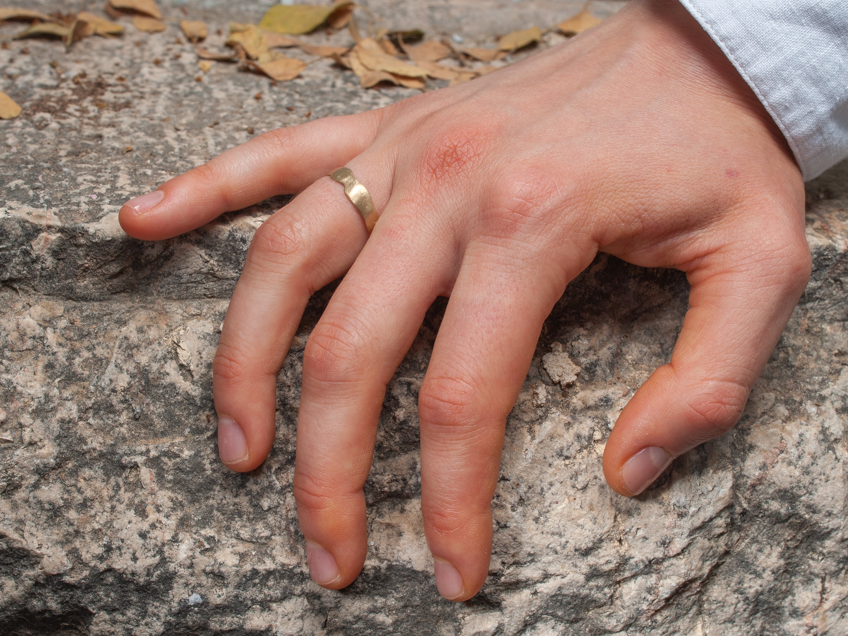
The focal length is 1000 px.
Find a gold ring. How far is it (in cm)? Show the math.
Location: (357, 196)
Edge pixels: (338, 168), (376, 224)
Size in pixels = sqrt((376 - 338)^2 + (224 - 168)^2) = 68 px
True size ≈ 1.8 cm
Distance = focal length * true size / size in pixels = 1000 * 1.8 / 68 = 26.5 cm
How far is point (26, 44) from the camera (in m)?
0.36
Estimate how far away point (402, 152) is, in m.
0.27
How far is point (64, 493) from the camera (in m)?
0.27
